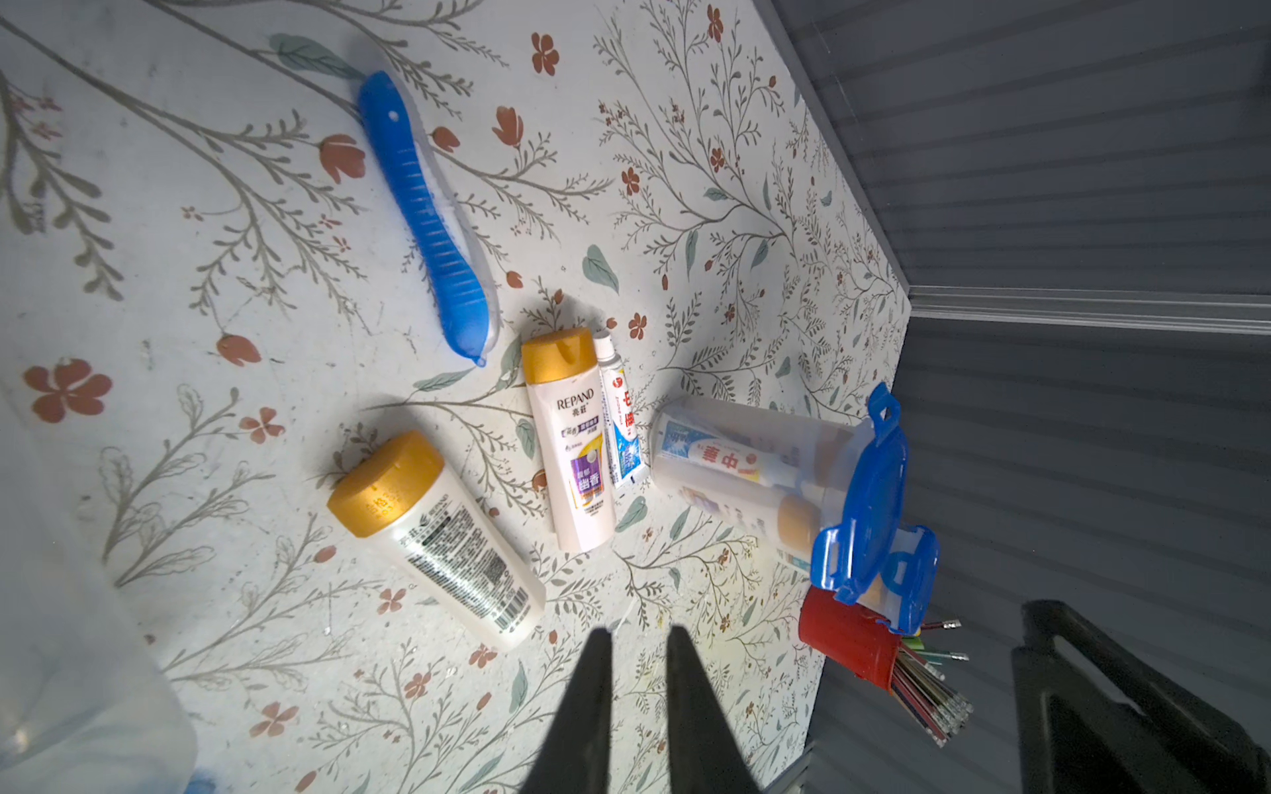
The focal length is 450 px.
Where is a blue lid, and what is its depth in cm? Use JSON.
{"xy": [849, 550], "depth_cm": 20.4}
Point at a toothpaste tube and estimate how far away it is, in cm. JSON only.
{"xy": [629, 467], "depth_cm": 29.7}
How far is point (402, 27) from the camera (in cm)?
17.2
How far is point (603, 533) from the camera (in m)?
0.262
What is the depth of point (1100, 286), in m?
0.595
